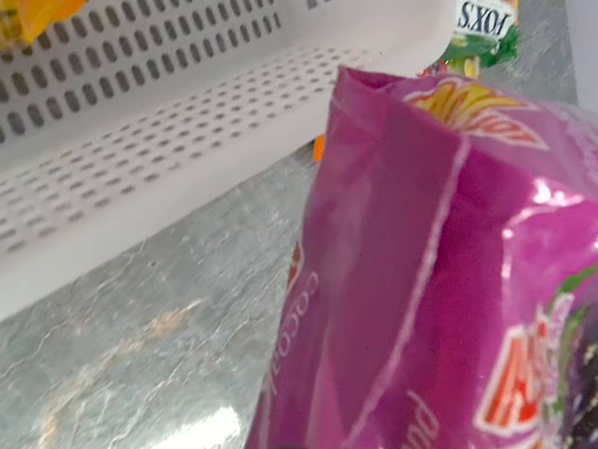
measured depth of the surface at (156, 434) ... 12.0 inches
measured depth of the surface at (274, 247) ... 13.7 inches
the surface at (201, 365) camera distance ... 12.6 inches
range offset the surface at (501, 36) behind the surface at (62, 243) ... 11.3 inches
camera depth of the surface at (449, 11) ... 11.0 inches
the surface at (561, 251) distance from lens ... 3.0 inches
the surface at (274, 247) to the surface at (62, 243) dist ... 7.2 inches
